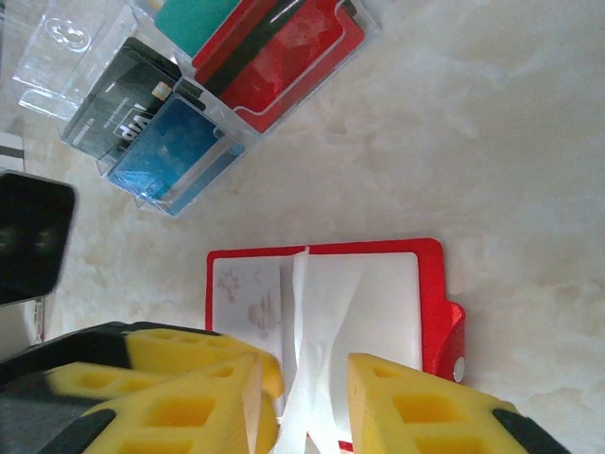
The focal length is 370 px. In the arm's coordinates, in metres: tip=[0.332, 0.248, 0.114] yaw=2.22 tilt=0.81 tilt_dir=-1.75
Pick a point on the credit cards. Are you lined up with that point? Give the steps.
Credit cards: pixel (175, 147)
Spot straight below the gripper: (428, 325)
Offset right in the picture ~ -0.148 m
Offset up in the picture ~ 0.107 m
Picture right, in the arm's axes = (cos(yaw), sin(yaw)) = (cos(2.22), sin(2.22)) = (-0.605, 0.797)
Picture up, in the arm's axes = (-sin(yaw), cos(yaw)) = (-0.797, -0.605)
Move = offset right * picture right + offset up * picture up = -0.148 * (-0.605, 0.797) + 0.107 * (-0.797, -0.605) = (0.004, -0.183) m
New position = tip + move = (0.332, 0.248) + (0.004, -0.183) = (0.336, 0.065) m
Distance to move = sqrt(0.004**2 + (-0.183)**2) = 0.183 m
Lined up (within 0.02 m)? 0.183 >= 0.02, so no
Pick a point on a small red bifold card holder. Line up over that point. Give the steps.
Small red bifold card holder: pixel (378, 303)
Spot straight below the gripper: (428, 325)
Offset right in the picture ~ -0.024 m
Offset up in the picture ~ 0.010 m
Picture right, in the arm's axes = (cos(yaw), sin(yaw)) = (cos(2.22), sin(2.22)) = (-0.605, 0.797)
Picture up, in the arm's axes = (-sin(yaw), cos(yaw)) = (-0.797, -0.605)
Move = offset right * picture right + offset up * picture up = -0.024 * (-0.605, 0.797) + 0.010 * (-0.797, -0.605) = (0.007, -0.025) m
New position = tip + move = (0.332, 0.248) + (0.007, -0.025) = (0.339, 0.223) m
Distance to move = sqrt(0.007**2 + (-0.025)**2) = 0.026 m
Lined up before moving (within 0.02 m)? 0.026 >= 0.02, so no
